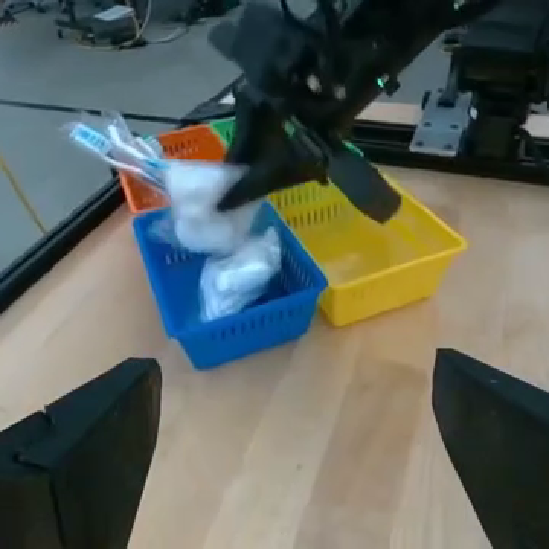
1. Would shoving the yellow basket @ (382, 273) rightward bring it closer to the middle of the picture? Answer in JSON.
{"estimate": "no"}
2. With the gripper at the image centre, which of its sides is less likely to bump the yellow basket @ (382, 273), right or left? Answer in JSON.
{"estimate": "left"}
